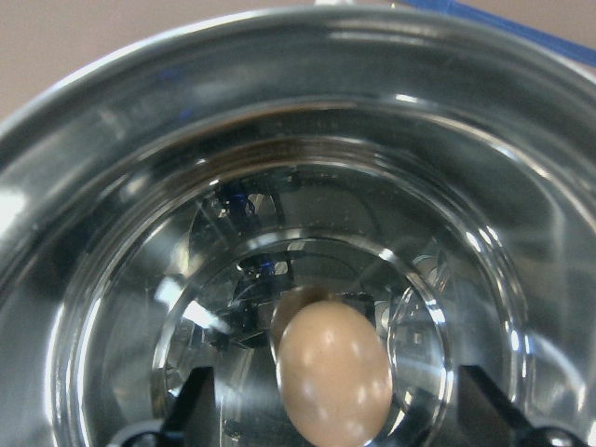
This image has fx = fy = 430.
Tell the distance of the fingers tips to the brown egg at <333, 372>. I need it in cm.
The fingertips are 1.4 cm from the brown egg at <333, 372>.
